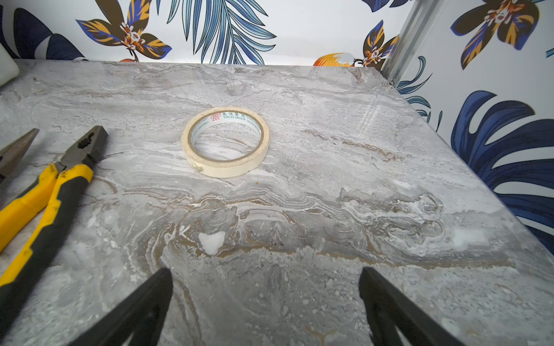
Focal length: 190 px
depth to point 448,164 - 23.5 cm
Distance (point 331,262, point 200,39) - 40.0 cm
camera-to-point 86,252 distance - 14.9 cm
sensor-to-point 119,21 distance - 33.3 cm
how much farther point 200,39 is than point 331,262 - 20.5 cm
Distance (point 86,252, point 448,164) - 37.6 cm
point 371,182 depth - 21.1 cm
